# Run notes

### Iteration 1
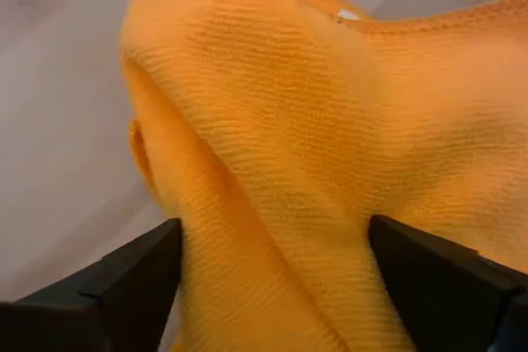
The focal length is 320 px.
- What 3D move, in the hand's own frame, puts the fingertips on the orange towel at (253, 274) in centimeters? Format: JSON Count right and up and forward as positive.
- {"right_cm": -0.7, "up_cm": -1.1, "forward_cm": -0.7}

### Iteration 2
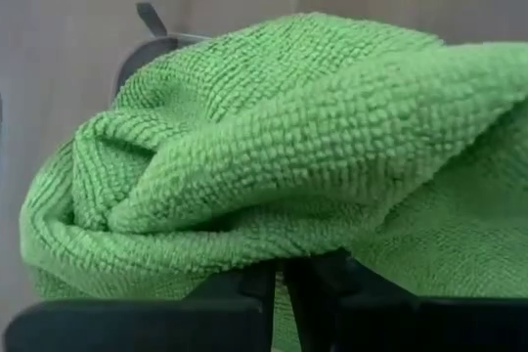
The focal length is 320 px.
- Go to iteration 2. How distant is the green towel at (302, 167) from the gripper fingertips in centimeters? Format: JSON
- {"value_cm": 4.7}
